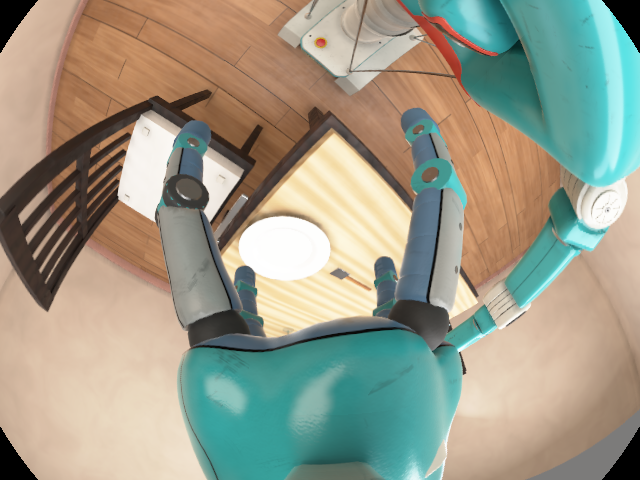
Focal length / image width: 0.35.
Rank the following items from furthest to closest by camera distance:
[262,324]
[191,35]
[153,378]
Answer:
[153,378] > [191,35] > [262,324]

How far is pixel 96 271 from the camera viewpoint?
4.393ft

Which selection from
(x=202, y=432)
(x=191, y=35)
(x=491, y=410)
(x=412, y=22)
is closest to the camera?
(x=202, y=432)

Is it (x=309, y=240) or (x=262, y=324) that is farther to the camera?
(x=309, y=240)

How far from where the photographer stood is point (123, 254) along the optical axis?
5.149 ft

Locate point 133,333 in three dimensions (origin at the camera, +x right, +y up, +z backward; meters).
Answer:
(-1.663, -0.834, -1.374)

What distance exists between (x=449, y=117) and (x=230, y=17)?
127.0 centimetres

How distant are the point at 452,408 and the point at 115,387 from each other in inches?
88.24

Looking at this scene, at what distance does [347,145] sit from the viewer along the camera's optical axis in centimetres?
40.4

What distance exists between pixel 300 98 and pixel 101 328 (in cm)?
230.9

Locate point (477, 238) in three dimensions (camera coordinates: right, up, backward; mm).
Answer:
(1492, 14, -1751)

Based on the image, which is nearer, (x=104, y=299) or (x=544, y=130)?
(x=544, y=130)

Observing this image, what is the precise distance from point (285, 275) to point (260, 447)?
0.629 metres

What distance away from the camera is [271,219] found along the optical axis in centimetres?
49.5

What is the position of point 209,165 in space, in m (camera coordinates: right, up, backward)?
(-0.333, 0.224, -0.590)

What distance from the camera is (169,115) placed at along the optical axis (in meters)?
0.505

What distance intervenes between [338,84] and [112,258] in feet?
7.850

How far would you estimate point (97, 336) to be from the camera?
1.077m

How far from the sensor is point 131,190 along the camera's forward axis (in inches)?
23.52

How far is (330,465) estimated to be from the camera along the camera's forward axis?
0.020 meters

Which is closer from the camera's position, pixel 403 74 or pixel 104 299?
pixel 403 74

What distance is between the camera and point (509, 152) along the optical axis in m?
1.134

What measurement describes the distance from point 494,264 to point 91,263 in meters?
4.367
